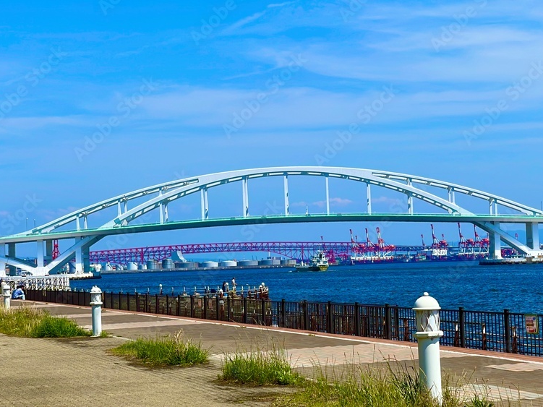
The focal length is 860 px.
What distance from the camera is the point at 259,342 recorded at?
52.7 feet

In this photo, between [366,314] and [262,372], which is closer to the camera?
[262,372]

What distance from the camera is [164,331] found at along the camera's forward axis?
1995 cm

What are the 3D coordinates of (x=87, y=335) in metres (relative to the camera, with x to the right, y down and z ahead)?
(-4.07, 2.91, 19.14)

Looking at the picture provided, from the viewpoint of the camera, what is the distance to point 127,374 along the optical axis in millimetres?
12407

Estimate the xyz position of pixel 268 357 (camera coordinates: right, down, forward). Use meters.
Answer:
(-0.04, 2.09, 11.64)

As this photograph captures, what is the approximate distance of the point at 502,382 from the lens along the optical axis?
10.4m

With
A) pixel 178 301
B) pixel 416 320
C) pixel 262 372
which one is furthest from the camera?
pixel 178 301

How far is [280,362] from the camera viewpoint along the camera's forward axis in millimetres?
11411

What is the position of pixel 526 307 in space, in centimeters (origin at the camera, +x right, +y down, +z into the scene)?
(1340, 548, 4468)

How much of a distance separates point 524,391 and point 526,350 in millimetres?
10829

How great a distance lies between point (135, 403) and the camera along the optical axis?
387 inches

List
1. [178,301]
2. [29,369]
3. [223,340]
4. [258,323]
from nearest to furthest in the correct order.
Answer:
1. [29,369]
2. [223,340]
3. [258,323]
4. [178,301]

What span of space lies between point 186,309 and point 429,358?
2020 cm

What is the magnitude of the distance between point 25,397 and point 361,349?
6169 millimetres

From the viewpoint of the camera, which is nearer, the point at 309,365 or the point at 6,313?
the point at 309,365

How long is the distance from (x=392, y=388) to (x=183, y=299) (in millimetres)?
21814

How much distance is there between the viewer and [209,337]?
17990 millimetres

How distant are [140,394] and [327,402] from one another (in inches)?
100

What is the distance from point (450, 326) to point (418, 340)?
17.7m

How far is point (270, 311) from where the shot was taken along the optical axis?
2271 cm

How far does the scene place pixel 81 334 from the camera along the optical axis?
19.3m

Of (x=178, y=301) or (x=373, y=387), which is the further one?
(x=178, y=301)
